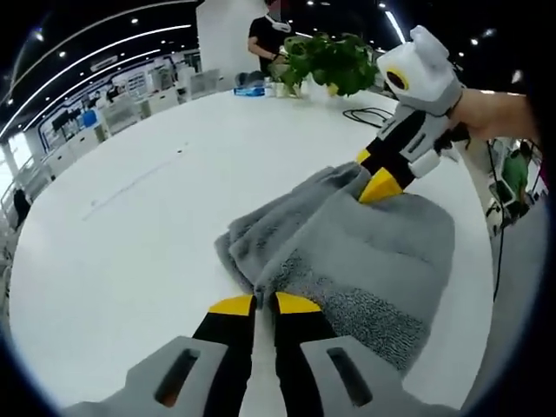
estimated 3D distance, the white table at (131, 217) to the potted plant at (330, 62) ... 63 cm.
depth of the potted plant at (330, 62) ... 40 cm.
depth order the white table at (131, 217) vs pixel (324, 210) - farther ... The white table at (131, 217).
distance camera to pixel (427, 195) ... 22 cm.
pixel (206, 94) z-depth ... 216 cm.
